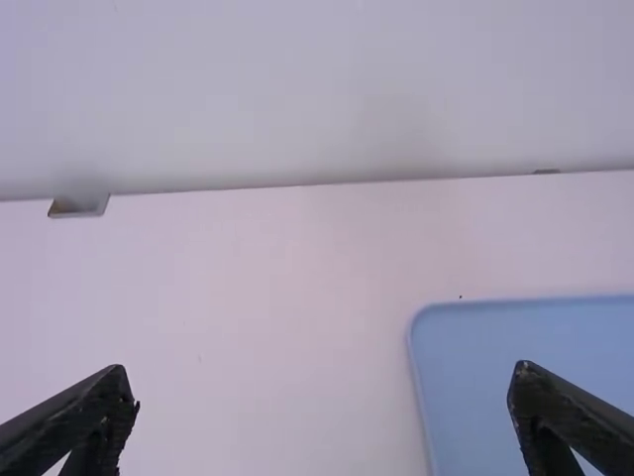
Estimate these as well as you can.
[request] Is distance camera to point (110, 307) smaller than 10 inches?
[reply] no
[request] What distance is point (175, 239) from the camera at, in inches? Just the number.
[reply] 17
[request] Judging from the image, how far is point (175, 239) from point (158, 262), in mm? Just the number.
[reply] 32
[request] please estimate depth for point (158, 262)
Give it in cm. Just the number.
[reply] 40
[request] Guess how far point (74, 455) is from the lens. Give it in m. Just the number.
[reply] 0.08
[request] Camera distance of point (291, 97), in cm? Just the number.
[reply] 40
